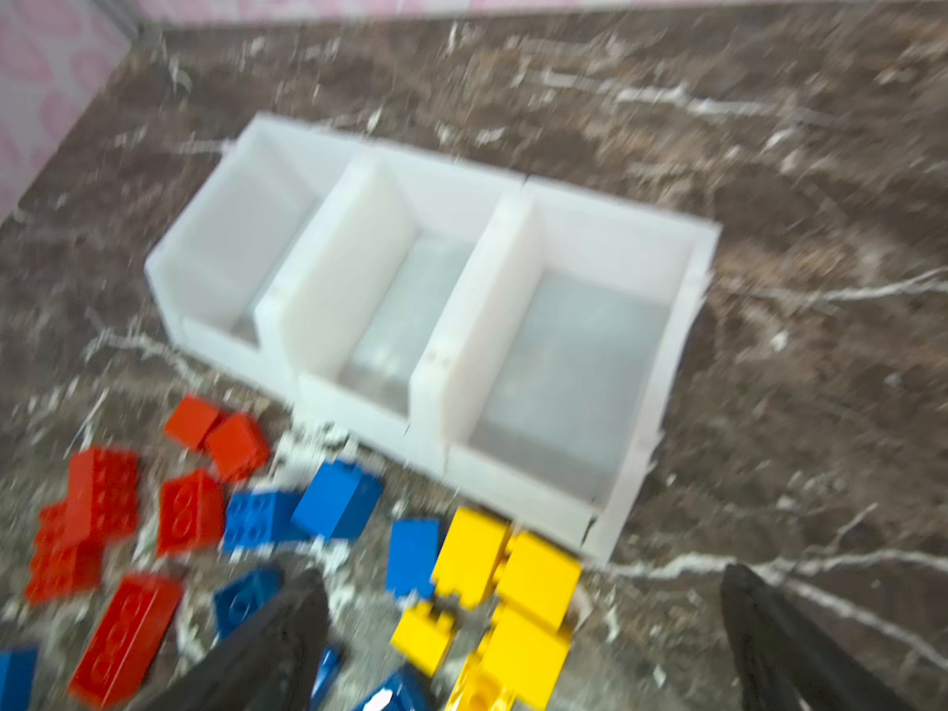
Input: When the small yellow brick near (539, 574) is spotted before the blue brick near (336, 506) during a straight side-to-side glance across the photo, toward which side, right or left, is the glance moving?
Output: left
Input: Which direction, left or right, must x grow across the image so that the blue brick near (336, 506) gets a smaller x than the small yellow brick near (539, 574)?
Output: right
